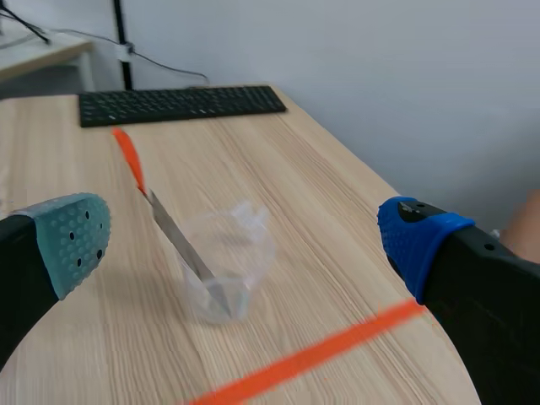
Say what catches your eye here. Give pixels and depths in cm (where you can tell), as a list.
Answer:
- strip [312,358]: 33.1 cm
- keyboard [181,103]: 68.0 cm
- clear beaker [226,270]

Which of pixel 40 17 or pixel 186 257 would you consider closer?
pixel 186 257

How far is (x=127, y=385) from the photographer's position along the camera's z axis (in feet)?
0.948

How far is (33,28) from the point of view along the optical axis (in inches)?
34.10

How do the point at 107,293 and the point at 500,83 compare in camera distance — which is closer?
the point at 107,293

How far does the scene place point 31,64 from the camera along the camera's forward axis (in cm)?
77.3

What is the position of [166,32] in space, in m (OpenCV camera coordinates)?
(-0.281, -0.436, 0.848)

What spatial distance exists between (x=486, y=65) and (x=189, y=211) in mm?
698

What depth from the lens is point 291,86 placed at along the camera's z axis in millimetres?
848

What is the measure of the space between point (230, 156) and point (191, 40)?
1.470 feet

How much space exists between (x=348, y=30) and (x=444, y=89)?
259 mm

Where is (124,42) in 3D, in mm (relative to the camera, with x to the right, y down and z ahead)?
(-326, -342, 706)

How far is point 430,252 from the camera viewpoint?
88mm

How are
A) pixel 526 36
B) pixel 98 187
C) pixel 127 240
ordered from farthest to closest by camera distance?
pixel 526 36, pixel 98 187, pixel 127 240

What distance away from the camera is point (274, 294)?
15.05 inches

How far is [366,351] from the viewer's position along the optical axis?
0.344 metres

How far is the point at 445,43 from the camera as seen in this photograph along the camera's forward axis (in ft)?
2.304

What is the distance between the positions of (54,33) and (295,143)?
0.789 metres
